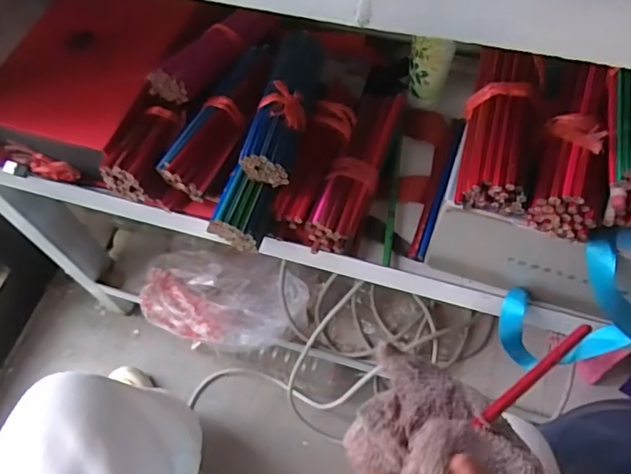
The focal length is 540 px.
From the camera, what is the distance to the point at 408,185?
21.71 inches

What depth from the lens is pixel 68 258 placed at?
0.797 metres

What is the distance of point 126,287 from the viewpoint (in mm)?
907

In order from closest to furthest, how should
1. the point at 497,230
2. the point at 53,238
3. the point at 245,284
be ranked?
the point at 497,230 < the point at 53,238 < the point at 245,284

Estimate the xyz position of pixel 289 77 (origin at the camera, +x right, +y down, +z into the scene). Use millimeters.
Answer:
(-26, -161, 543)

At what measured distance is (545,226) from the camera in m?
0.392

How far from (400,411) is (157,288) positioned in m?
0.593

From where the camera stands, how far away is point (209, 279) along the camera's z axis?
815 millimetres

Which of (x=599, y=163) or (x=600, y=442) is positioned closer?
(x=599, y=163)

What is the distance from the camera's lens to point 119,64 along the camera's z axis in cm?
60.1

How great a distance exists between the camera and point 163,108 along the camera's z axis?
0.544 metres

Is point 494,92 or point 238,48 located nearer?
point 494,92

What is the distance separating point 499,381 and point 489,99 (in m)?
0.514

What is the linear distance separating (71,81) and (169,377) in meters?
0.575

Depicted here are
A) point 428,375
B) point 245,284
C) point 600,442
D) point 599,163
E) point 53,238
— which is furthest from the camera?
point 245,284

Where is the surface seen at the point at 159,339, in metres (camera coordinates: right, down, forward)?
(-0.288, 0.189, 0.994)

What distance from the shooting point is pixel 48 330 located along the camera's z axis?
1.008 m

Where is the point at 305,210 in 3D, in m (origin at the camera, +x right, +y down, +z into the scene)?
(-0.009, -0.024, 0.502)

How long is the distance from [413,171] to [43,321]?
79.7 centimetres

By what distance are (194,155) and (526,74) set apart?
0.298 meters

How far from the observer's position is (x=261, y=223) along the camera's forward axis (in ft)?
1.629

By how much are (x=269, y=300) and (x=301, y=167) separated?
362mm

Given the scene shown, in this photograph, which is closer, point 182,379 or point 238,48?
point 238,48
